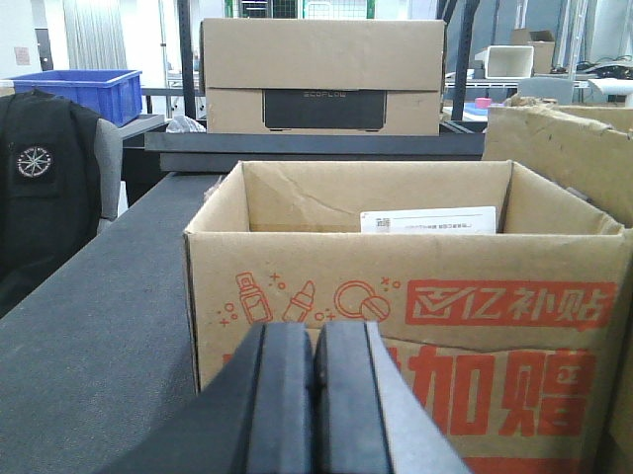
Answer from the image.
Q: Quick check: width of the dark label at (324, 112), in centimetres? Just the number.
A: 7.7
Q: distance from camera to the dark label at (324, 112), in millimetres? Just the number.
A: 1027
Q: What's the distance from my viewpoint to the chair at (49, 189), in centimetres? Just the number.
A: 98.4
